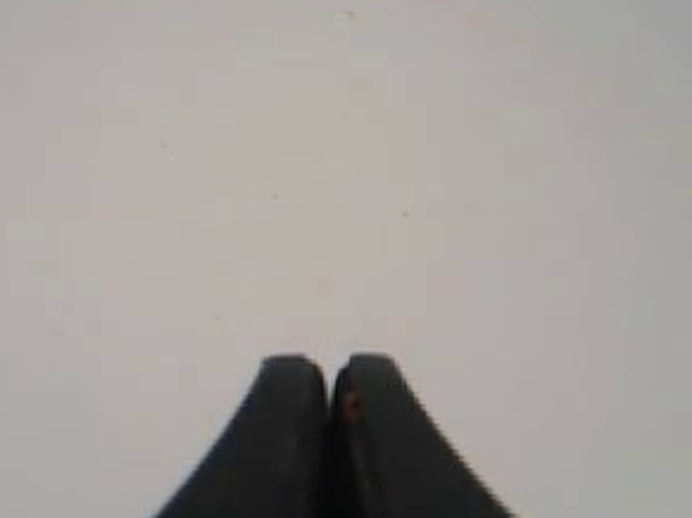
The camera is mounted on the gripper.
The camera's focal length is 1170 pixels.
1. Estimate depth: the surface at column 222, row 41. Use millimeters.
575
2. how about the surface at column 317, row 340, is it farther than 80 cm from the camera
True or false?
false
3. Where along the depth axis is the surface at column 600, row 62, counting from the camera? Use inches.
22.3
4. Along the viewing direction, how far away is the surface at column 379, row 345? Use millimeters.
399
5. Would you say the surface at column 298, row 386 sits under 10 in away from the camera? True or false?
true
